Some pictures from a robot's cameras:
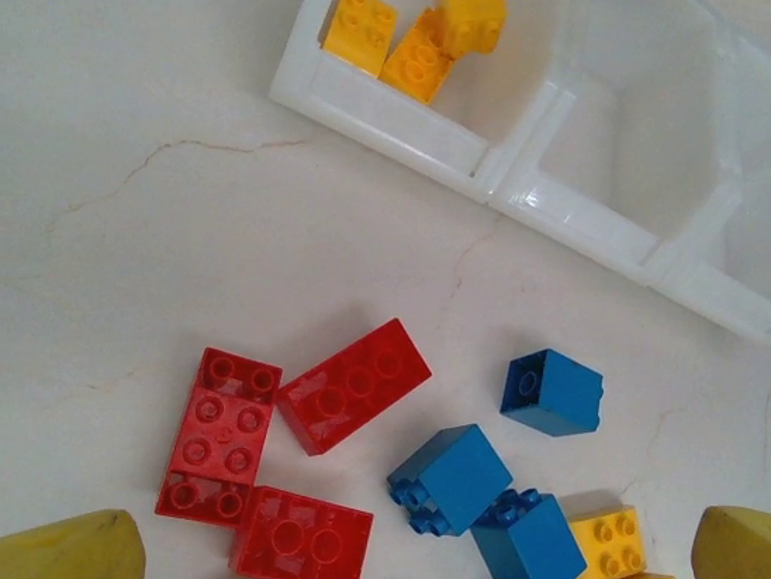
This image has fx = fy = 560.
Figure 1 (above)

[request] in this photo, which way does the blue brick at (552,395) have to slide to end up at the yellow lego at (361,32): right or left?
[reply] left
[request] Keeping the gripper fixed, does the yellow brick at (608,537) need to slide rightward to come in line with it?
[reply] no
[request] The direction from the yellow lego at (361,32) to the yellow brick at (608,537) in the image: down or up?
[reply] down
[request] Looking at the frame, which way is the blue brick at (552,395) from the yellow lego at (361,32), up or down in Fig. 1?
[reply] down
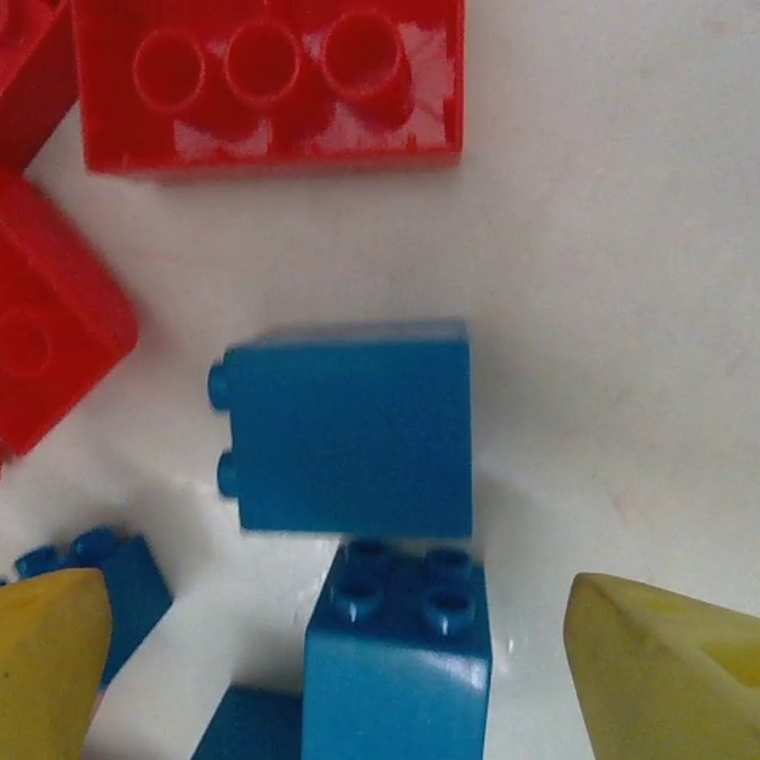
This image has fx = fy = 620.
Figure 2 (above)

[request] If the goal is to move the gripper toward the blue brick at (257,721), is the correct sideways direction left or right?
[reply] left
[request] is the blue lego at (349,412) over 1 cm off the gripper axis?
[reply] yes
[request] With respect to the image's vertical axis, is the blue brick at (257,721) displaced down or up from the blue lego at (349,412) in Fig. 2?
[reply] down
